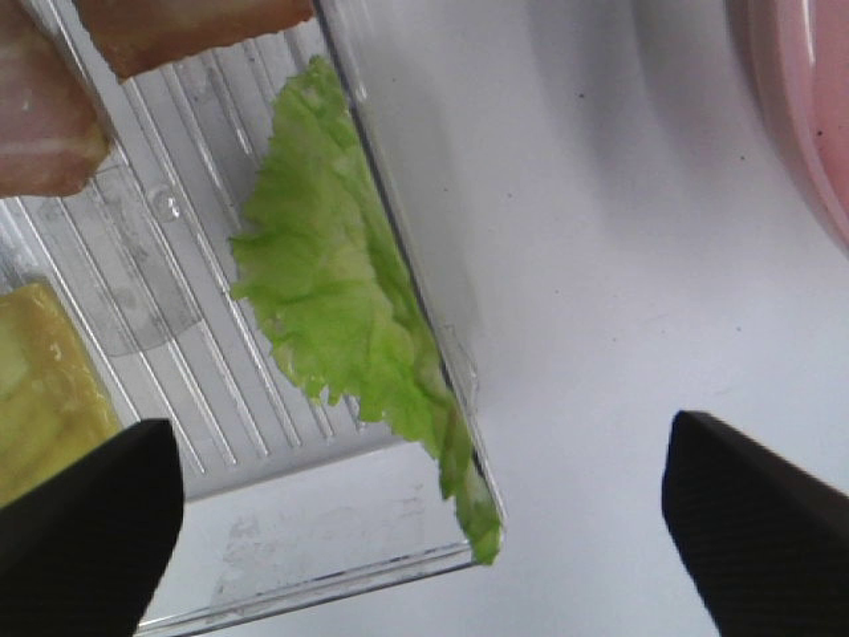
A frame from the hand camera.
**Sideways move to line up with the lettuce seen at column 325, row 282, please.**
left: 1.0in

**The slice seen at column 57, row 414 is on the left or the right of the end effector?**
left

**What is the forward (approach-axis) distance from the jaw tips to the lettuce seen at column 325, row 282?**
around 2.4in

